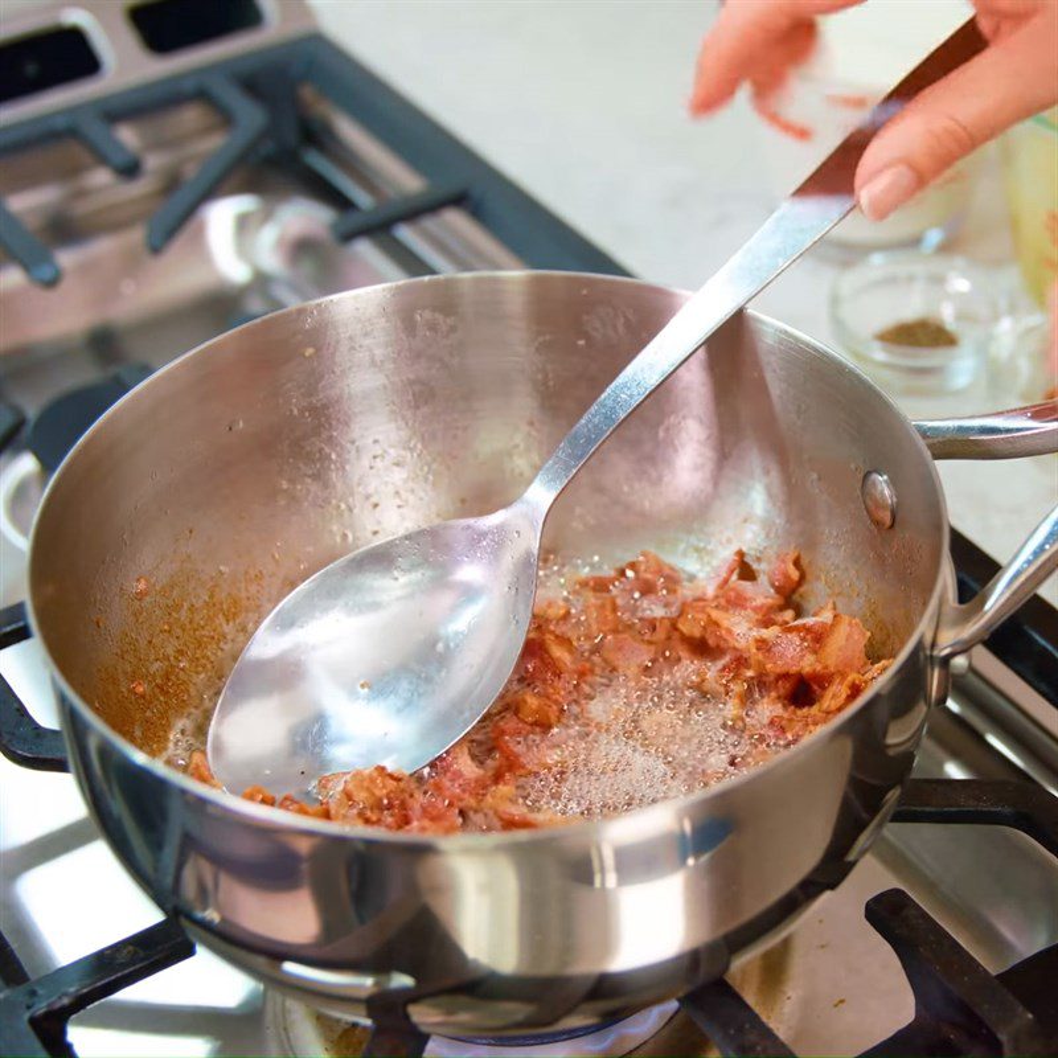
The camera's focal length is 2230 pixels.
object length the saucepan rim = 21.2 centimeters
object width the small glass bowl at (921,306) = 6.3 centimeters
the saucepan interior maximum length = 28.0 centimeters
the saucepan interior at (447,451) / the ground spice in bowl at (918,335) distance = 18.9 centimeters
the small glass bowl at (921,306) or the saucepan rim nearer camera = The saucepan rim
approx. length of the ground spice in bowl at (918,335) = 3.0 centimeters
